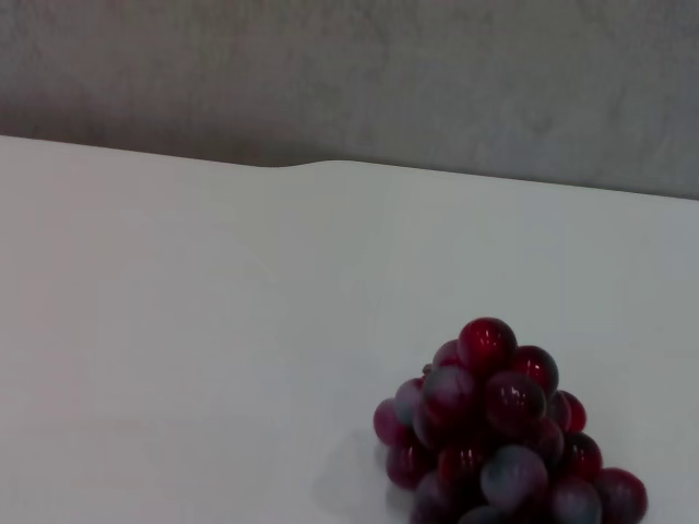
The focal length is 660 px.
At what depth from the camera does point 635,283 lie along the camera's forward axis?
41.0 centimetres

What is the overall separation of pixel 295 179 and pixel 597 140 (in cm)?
21.0

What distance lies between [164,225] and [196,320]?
92 mm

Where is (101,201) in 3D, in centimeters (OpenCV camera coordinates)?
(-16.6, -4.0, 43.3)

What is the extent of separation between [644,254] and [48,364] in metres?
0.357

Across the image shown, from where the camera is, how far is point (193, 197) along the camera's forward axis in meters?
0.444

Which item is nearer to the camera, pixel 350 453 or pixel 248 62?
pixel 350 453

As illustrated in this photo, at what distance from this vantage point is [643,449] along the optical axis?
30.9 centimetres

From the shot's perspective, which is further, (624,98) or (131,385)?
(624,98)

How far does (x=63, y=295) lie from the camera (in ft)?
1.183

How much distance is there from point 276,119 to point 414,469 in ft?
0.968

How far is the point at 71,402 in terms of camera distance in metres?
0.304

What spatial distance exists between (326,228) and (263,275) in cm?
6.1

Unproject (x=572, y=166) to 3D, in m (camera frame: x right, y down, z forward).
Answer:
(0.153, -0.069, 0.472)

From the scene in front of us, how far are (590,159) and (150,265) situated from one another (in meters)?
0.304

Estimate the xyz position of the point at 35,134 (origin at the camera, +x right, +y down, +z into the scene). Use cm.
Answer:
(-24.3, -9.7, 50.4)

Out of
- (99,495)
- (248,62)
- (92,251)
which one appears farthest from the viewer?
(248,62)

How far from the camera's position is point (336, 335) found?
353mm

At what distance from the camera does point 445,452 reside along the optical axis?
0.777 ft

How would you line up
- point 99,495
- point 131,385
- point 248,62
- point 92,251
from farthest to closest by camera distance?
point 248,62, point 92,251, point 131,385, point 99,495

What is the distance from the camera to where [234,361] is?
0.332 meters

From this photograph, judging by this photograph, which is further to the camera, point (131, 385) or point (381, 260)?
point (381, 260)

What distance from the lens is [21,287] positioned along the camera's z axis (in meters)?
0.364
